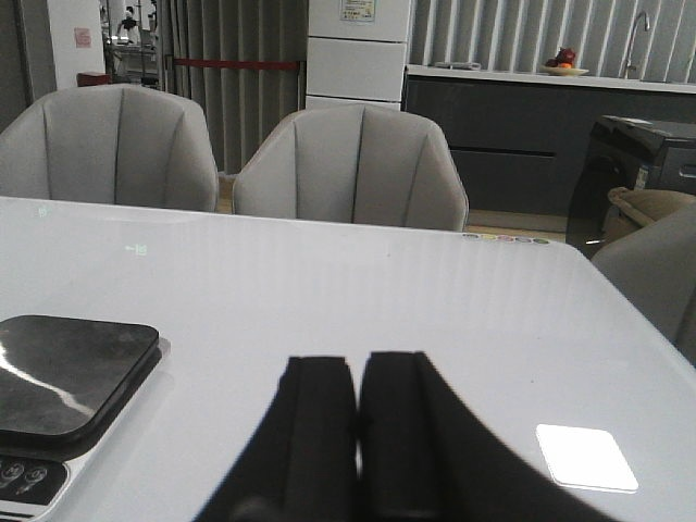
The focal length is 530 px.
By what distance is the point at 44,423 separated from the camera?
34.5 centimetres

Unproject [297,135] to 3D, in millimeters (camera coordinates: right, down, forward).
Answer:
(-103, -245, 1159)

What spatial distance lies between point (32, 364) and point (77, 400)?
65mm

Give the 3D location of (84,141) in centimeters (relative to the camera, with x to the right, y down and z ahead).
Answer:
(-56.5, -23.1, 117.0)

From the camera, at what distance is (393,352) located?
0.413 ft

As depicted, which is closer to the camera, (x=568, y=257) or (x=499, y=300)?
(x=499, y=300)

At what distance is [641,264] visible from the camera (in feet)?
2.510

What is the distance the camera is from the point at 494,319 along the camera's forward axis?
613 mm

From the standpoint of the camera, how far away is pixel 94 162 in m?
1.182

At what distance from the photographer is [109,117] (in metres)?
1.185

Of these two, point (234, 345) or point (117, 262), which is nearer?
point (234, 345)

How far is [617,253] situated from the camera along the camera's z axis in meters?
0.782

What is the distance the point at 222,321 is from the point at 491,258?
421 mm

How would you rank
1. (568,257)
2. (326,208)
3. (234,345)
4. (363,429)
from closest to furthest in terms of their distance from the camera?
(363,429) < (234,345) < (568,257) < (326,208)

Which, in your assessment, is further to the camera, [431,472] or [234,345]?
[234,345]

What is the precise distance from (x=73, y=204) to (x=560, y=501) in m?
0.964

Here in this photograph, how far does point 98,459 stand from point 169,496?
0.200ft

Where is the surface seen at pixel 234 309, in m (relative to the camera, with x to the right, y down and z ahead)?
(-0.122, 0.067, 0.592)

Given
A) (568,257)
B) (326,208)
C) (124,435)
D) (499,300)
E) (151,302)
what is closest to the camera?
(124,435)

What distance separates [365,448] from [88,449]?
0.320 meters

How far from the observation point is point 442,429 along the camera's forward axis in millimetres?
85

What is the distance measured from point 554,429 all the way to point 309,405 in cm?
40.3

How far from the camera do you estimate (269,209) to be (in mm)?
1140
